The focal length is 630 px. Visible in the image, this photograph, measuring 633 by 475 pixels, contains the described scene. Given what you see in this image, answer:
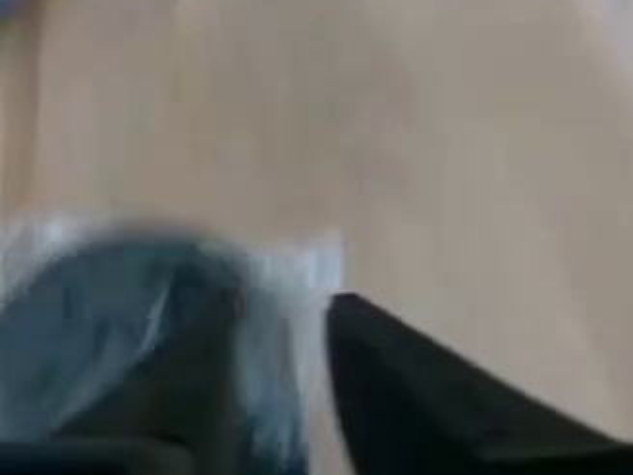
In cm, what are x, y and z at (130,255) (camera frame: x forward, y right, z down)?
(16.0, -4.9, 0.5)

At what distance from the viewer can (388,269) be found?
0.554 ft

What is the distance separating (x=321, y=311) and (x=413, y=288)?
0.025m

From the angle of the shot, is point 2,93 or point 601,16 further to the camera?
point 601,16

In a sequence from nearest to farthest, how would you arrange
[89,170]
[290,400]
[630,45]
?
[290,400] → [89,170] → [630,45]

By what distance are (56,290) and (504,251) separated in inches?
4.64

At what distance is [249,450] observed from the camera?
0.137 m

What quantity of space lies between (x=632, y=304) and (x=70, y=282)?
143 mm

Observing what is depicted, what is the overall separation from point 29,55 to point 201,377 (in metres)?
0.162

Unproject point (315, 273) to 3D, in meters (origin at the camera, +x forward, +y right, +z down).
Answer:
(0.165, -0.001, 0.009)

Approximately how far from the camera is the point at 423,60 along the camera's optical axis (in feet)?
0.683

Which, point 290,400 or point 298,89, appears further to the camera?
point 298,89

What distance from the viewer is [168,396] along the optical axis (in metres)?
0.066

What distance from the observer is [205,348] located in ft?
0.262

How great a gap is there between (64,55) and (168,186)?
0.064m

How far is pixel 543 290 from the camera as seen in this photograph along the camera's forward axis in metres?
0.172

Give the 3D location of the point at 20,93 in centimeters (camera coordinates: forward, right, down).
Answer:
(18.3, -9.3, -4.5)

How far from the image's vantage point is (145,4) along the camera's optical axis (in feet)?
0.683

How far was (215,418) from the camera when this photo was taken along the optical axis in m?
0.066

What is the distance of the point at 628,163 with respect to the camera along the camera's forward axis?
0.196m

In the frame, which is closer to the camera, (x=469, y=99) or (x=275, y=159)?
(x=275, y=159)

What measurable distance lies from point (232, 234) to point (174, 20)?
0.086 metres

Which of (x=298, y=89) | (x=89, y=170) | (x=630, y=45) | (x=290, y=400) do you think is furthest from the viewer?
(x=630, y=45)
